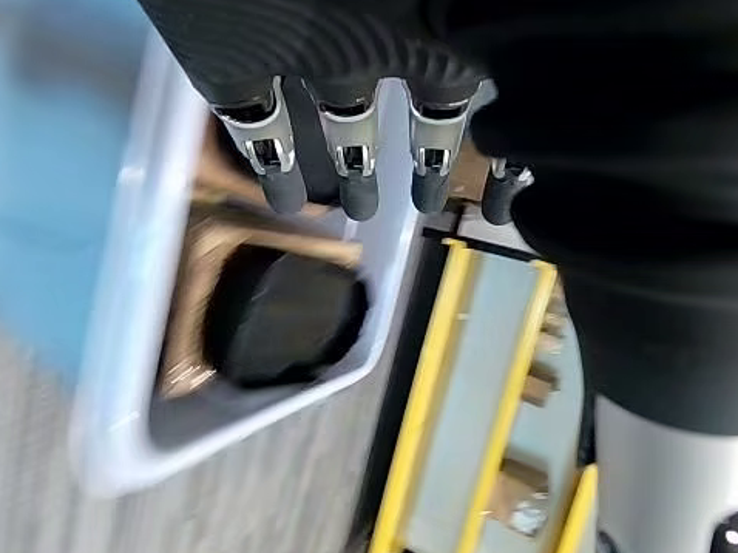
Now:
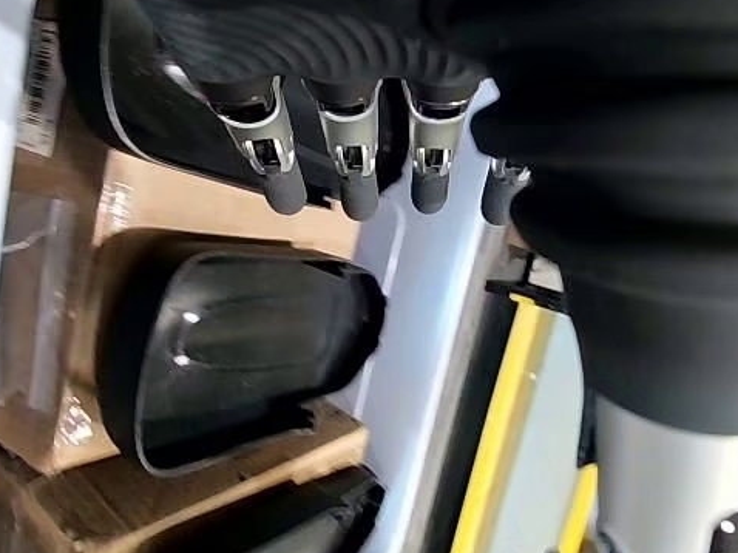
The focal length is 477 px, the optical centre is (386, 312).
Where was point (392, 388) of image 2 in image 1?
[390, 226]
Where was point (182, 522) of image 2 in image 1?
[267, 241]
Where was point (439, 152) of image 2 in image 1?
on the gripper
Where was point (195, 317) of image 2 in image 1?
hidden
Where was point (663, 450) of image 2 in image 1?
on the gripper
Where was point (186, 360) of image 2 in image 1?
hidden
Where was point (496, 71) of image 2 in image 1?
on the gripper
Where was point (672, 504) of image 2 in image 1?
on the gripper
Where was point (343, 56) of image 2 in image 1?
on the gripper
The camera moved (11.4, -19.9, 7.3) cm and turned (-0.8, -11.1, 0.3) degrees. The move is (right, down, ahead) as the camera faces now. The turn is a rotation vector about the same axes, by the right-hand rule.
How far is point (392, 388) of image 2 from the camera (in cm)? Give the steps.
Match in image 1: (390, 226)
Lens distortion: small
Corrected for the turn = (390, 226) rotated by (0.8, 11.1, -0.3) degrees = (483, 217)
Disparity in y = 217 - 388 = -171 px
Pixels from centre = 217 - 312 = -95 px
Depth = (focal length × move down - pixels from centre × move ahead) / disparity = (477 × (-19.9) - (-95) × 7.3) / (-171) = (-9492.3 - (-693.5)) / (-171) = -8798.8 / (-171) = 51.5 cm
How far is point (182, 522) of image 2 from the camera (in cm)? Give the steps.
Match in image 1: (267, 241)
Lens distortion: small
Corrected for the turn = (267, 241) rotated by (0.8, 11.1, -0.3) degrees = (361, 237)
Disparity in y = 237 - 522 = -285 px
Pixels from centre = 237 - 312 = -75 px
Depth = (focal length × move down - pixels from centre × move ahead) / disparity = (477 × (-19.9) - (-75) × 7.3) / (-285) = (-9492.3 - (-547.5)) / (-285) = -8944.8 / (-285) = 31.4 cm
